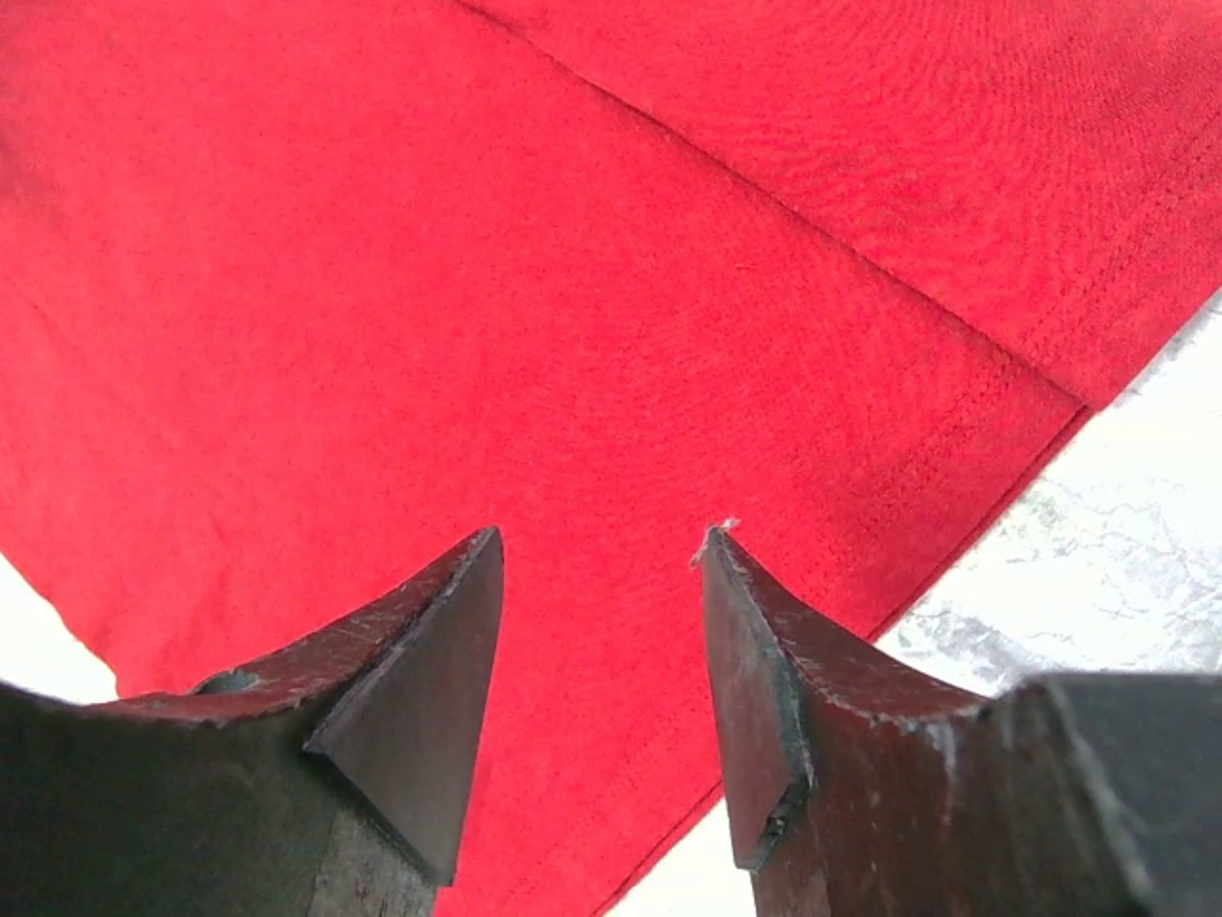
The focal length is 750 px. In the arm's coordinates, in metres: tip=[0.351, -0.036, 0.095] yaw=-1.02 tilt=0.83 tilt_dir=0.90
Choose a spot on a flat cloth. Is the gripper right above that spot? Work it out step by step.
Flat cloth: pixel (384, 287)
Where the gripper would land: (707, 487)
Gap right in the picture ≈ -0.114 m
Gap up in the picture ≈ 0.064 m
Picture right, in the arm's axes = (cos(yaw), sin(yaw)) = (cos(-1.02), sin(-1.02)) = (0.523, -0.852)
Picture up, in the arm's axes = (-sin(yaw), cos(yaw)) = (0.852, 0.523)
Move = gap right * picture right + gap up * picture up = -0.114 * (0.523, -0.852) + 0.064 * (0.852, 0.523) = (-0.005, 0.131) m
Goal = tip + move = (0.351, -0.036) + (-0.005, 0.131) = (0.346, 0.095) m
Distance to move = sqrt((-0.005)^2 + 0.131^2) = 0.131 m
Lined up (within 0.02 m)? 0.131 >= 0.02, so no
